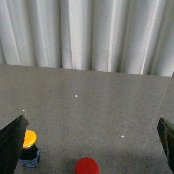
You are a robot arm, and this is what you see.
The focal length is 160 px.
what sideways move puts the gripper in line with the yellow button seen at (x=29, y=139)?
left by 0.094 metres
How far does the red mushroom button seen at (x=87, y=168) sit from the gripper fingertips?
0.191 metres
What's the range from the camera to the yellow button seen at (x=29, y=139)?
0.302 metres
